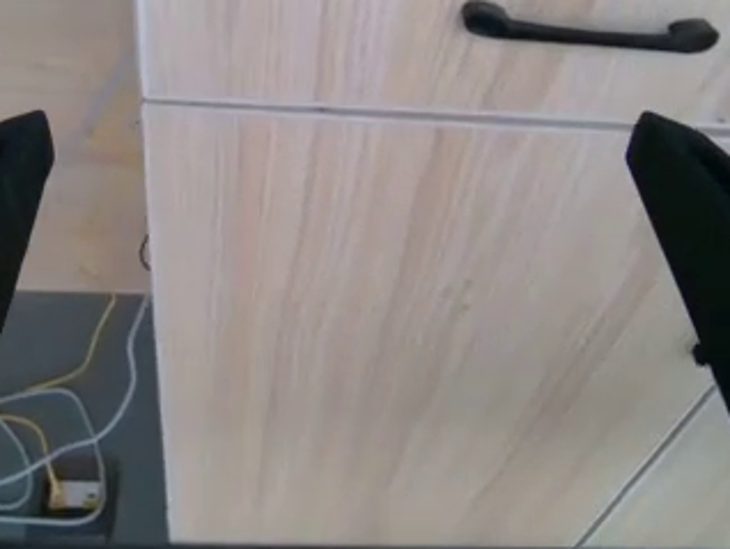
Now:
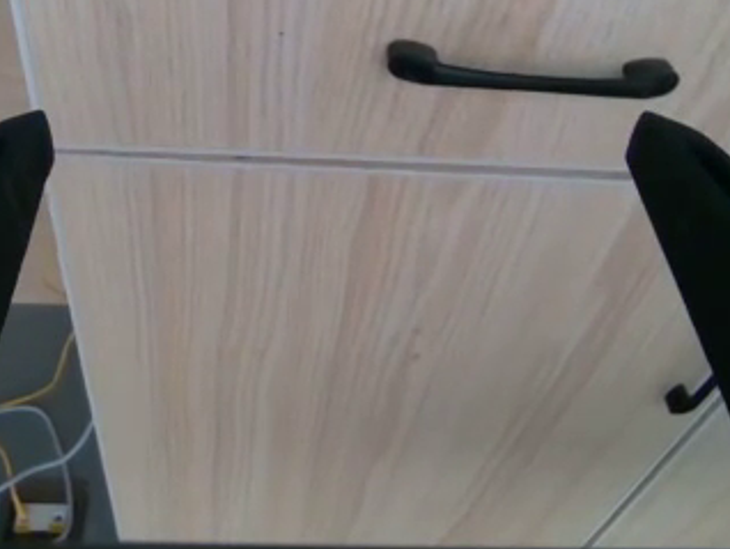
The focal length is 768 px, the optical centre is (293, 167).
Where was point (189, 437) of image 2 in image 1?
[244, 391]
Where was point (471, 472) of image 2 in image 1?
[506, 428]
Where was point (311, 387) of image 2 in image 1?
[364, 338]
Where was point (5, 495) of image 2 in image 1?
[40, 471]
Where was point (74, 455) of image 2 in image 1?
[106, 435]
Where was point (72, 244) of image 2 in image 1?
[160, 194]
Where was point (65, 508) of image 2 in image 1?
[98, 486]
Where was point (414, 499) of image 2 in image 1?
[449, 457]
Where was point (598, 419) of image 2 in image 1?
[627, 373]
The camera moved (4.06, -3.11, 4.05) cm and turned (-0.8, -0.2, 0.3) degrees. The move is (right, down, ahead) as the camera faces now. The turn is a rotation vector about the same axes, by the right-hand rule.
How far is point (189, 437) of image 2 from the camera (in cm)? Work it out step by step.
In image 1: (244, 391)
Lens distortion: small
Without the rotation = (244, 391) rotated by (0.8, 0.2, -0.3) degrees = (248, 380)
Disparity in x = 248 - 189 = 59 px
Pixels from centre = 248 - 293 = -45 px
Depth = (focal length * move right - pixels from centre * move ahead) / disparity = (768 * 4.06 - (-45) * 4.05) / 59 = (3118.08 - (-182.25)) / 59 = 3300.33 / 59 = 55.9 cm
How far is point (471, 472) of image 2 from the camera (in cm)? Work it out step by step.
In image 1: (506, 428)
Lens distortion: small
Without the rotation = (506, 428) rotated by (0.8, 0.2, -0.3) degrees = (509, 415)
Disparity in y = 415 - 472 = -57 px
Pixels from centre = 415 - 167 = 248 px
Depth = (focal length * move down - pixels from centre * move ahead) / disparity = (768 * (-3.11) - 248 * 4.05) / (-57) = (-2388.48 - 1004.4) / (-57) = -3392.88 / (-57) = 59.5 cm
